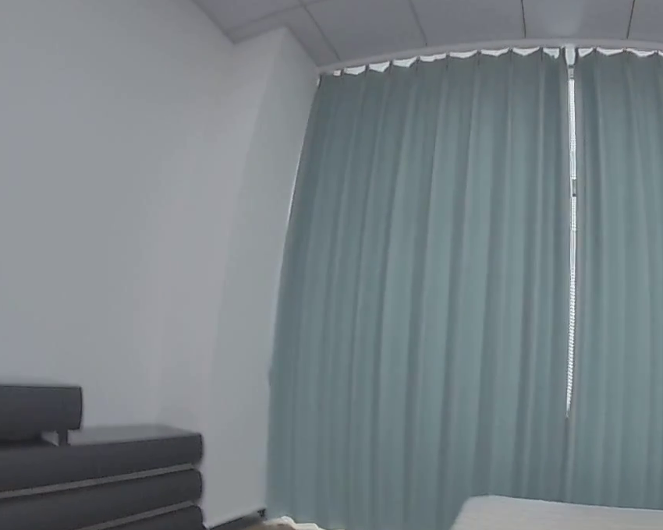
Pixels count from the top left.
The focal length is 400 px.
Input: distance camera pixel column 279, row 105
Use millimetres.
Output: 2558 mm.
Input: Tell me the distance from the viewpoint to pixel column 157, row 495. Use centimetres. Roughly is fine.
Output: 163 cm.
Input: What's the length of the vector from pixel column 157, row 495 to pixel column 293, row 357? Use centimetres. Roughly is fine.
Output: 102 cm.
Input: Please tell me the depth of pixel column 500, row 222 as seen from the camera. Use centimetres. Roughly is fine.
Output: 197 cm.
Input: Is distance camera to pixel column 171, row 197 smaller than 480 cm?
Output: Yes.
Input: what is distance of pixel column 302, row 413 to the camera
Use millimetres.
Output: 2194 mm.
